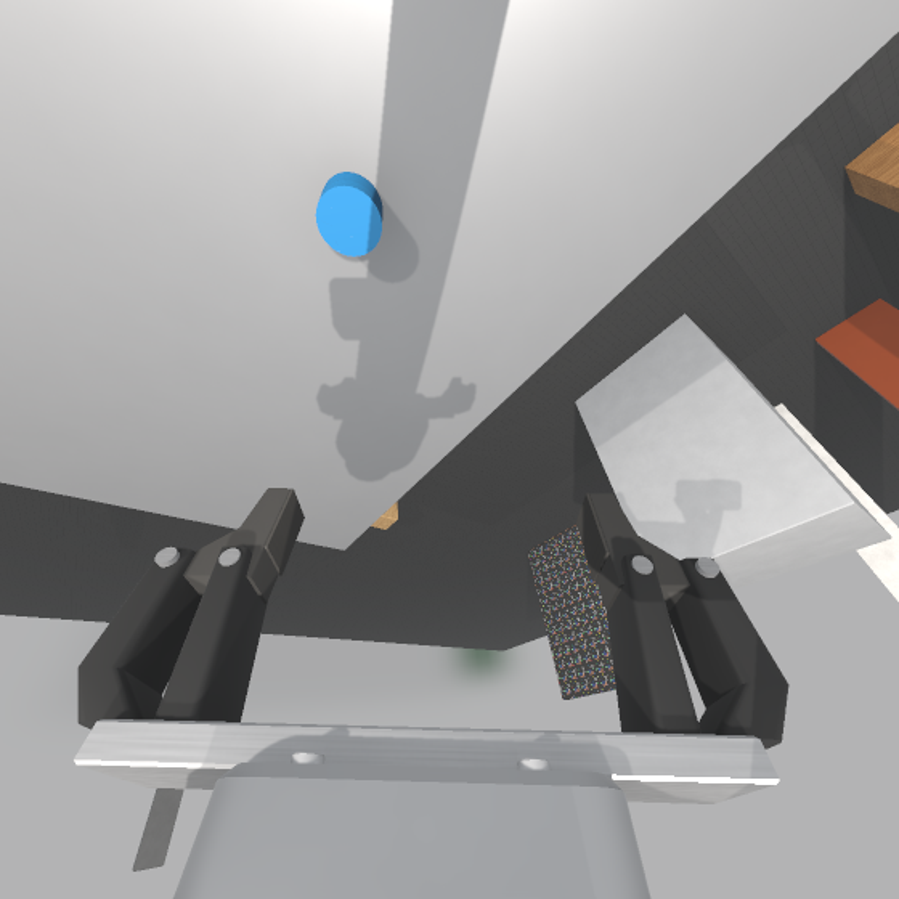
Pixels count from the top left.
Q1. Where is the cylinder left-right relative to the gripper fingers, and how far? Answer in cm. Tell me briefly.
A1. Just about 6.1 centimetres left.

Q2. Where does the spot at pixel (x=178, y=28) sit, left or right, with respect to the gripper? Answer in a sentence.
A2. It's left for the spot at pixel (x=178, y=28).

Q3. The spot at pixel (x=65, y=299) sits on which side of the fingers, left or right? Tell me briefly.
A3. Left, that's it.

